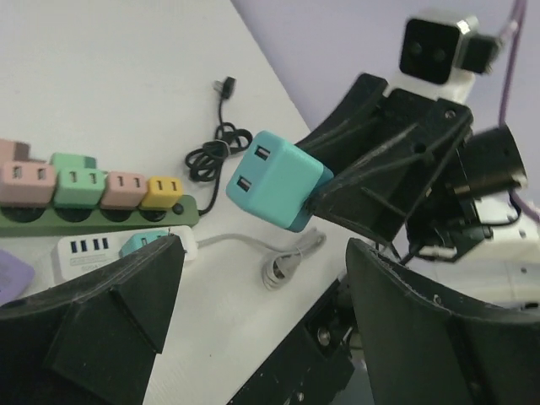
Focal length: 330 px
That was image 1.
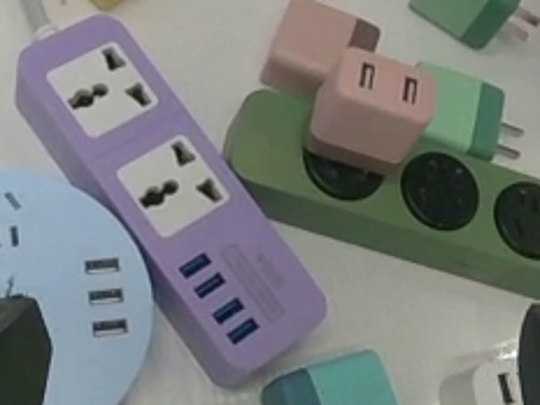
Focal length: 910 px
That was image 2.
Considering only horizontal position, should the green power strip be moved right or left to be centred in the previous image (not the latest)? Right
